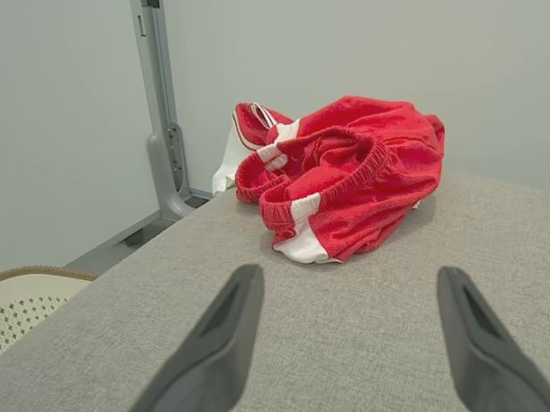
depth of the red garment at x=338, y=173 - 34 centimetres
the red garment at x=338, y=173 width, estimated - 18 centimetres
